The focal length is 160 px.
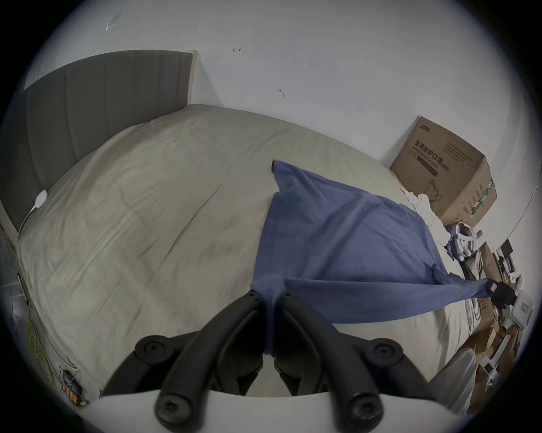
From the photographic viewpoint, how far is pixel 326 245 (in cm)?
25.1

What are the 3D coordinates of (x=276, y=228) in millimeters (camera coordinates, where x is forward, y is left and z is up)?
(260, -9, -18)

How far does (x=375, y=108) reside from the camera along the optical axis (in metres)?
0.72

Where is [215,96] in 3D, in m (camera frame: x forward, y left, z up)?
(0.798, 0.353, 0.770)

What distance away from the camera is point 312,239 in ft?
0.84

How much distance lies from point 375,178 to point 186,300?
0.78 metres

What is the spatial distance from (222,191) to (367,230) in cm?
30.5

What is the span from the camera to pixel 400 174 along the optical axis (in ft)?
2.79

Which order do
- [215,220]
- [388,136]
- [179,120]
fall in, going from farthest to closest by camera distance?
[388,136]
[179,120]
[215,220]

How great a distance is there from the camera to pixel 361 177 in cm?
55.5

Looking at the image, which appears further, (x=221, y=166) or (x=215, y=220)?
(x=221, y=166)

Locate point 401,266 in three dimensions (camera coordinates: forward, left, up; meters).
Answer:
(0.247, -0.267, -0.100)

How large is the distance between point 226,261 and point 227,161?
0.864 feet

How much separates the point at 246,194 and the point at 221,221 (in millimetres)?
83

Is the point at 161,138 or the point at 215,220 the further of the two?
the point at 161,138

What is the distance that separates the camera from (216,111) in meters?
0.71

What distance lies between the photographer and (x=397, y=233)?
0.31 m

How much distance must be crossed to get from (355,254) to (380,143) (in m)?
1.05

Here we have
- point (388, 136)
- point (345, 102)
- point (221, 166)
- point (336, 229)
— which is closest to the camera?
point (336, 229)

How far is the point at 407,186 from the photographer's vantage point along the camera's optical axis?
30.69 inches

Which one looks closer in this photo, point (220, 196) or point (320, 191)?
point (220, 196)

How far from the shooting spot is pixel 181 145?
37.8cm

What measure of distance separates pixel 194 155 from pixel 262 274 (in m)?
0.33
